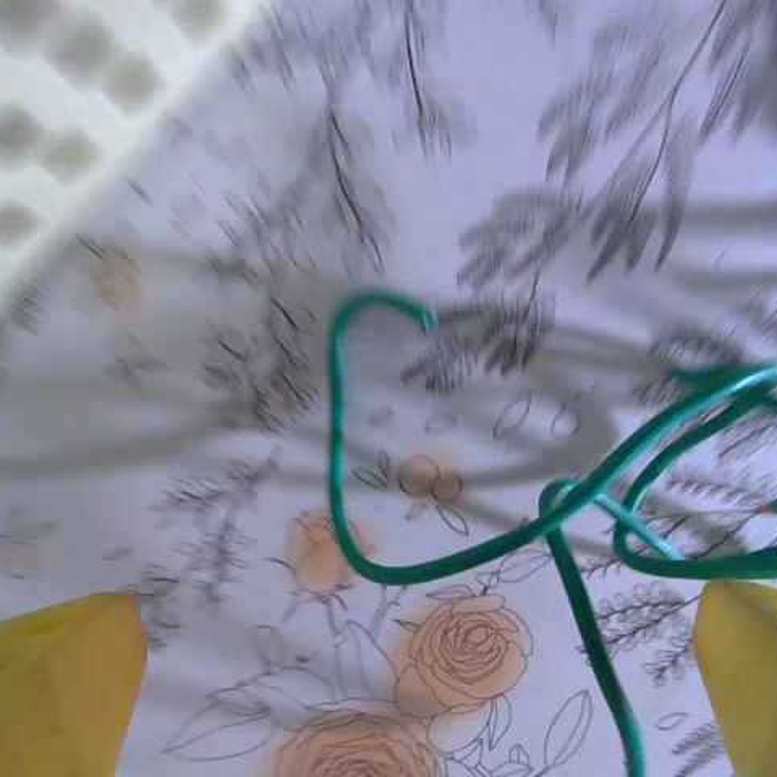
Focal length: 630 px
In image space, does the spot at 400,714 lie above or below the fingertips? Below.
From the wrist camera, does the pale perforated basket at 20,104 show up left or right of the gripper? left
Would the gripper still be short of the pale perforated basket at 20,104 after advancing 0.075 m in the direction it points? Nope.
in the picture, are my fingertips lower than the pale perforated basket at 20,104 Yep.
